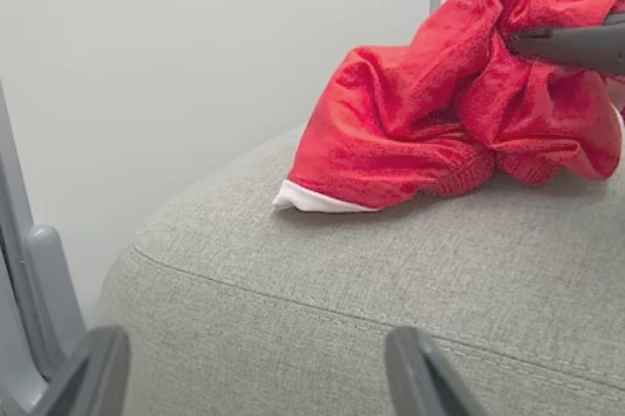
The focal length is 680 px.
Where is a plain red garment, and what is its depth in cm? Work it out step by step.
Location: (438, 111)
Opposite edges: (443, 4), (468, 192)
Size in pixels = √((468 - 443)² + (192 - 4)²) = 190 px
Real size ≈ 9.8 cm
Depth = focal length × real size / size in pixels = 680 × 9.8 / 190 = 35.1 cm
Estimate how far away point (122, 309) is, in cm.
40.6
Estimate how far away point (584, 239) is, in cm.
31.2
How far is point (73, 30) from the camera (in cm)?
66.3
